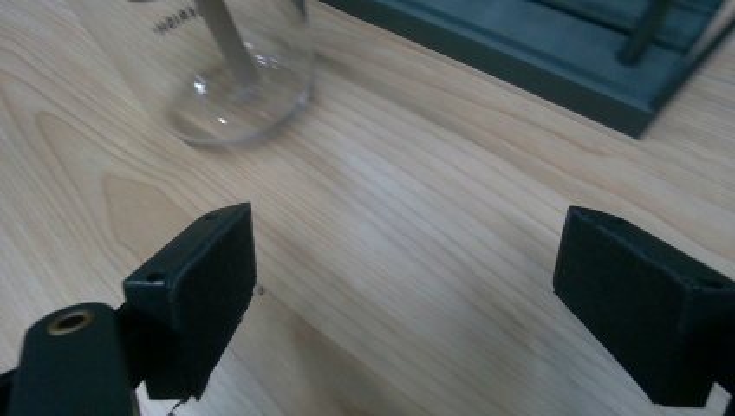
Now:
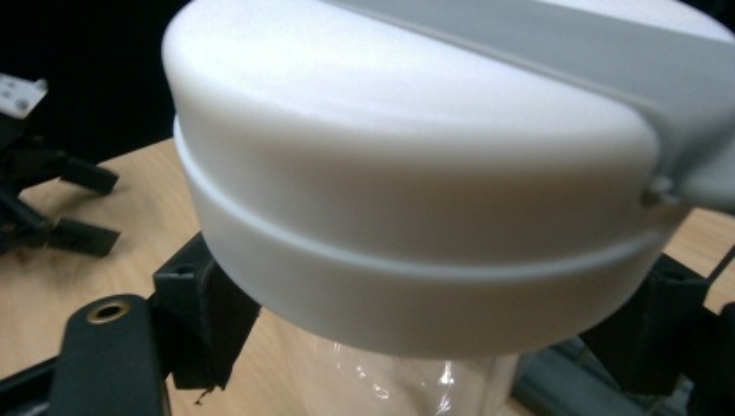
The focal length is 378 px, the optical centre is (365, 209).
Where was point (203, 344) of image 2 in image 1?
moved
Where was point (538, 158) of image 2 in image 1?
out of view
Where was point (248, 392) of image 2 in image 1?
[92, 44]
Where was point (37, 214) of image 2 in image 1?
out of view
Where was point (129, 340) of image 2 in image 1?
on the gripper
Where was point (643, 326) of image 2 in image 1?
out of view
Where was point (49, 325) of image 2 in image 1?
out of view
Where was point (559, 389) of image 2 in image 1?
out of view
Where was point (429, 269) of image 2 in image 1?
out of view
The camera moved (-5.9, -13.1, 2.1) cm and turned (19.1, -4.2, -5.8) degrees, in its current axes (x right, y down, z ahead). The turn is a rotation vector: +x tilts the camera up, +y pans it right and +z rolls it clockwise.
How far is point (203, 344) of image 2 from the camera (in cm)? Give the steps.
Match in image 1: it moved, so can't triangulate
Depth by eye: about 6.9 cm
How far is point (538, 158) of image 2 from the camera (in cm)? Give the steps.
Match in image 1: out of view, so can't triangulate
Depth by eye: about 3.9 cm
